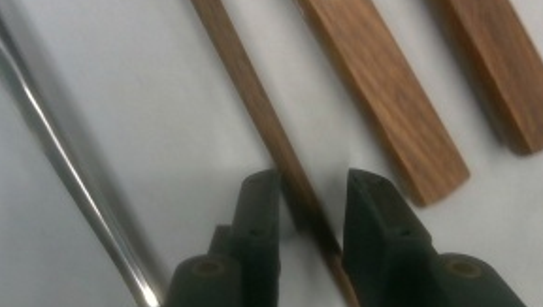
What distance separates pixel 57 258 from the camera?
0.109 metres

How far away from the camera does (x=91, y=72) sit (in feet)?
0.336

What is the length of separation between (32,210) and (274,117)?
68 mm

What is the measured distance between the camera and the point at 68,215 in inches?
4.24

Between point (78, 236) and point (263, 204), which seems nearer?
point (263, 204)

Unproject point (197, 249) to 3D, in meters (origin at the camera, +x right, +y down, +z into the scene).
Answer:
(-0.021, 0.027, 0.112)

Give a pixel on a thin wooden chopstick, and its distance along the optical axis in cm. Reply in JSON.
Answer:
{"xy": [236, 63], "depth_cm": 10.4}

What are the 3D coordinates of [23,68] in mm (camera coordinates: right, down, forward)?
(-60, -21, 101)

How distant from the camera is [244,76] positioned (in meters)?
0.105

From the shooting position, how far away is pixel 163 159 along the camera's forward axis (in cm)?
10.7

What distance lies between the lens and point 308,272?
116 millimetres

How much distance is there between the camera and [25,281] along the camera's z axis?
11.0 cm

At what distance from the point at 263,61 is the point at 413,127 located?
1.62 inches

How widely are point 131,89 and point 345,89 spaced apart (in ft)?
0.180

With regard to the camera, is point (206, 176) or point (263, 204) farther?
point (206, 176)

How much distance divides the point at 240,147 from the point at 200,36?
2.9 centimetres

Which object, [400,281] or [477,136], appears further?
[477,136]

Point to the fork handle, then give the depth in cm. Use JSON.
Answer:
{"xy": [366, 63], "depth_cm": 9.6}

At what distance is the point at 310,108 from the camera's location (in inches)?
4.27
